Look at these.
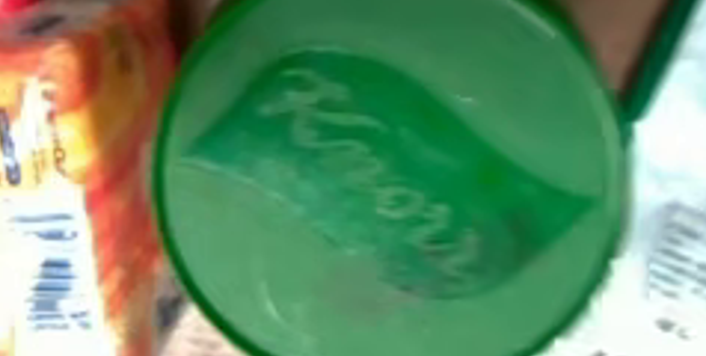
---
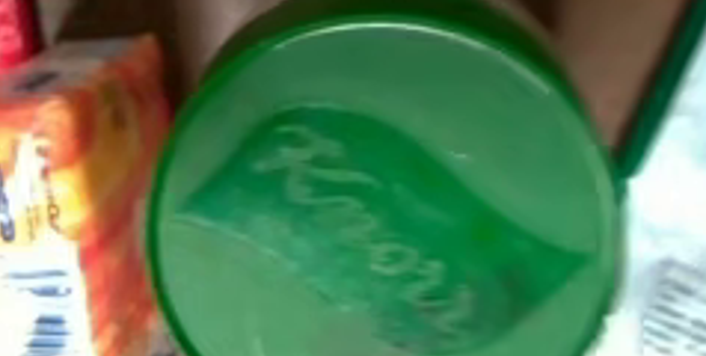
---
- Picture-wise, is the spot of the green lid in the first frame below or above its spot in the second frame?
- above
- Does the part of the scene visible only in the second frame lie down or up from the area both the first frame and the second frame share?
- up
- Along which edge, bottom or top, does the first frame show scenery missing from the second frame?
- bottom
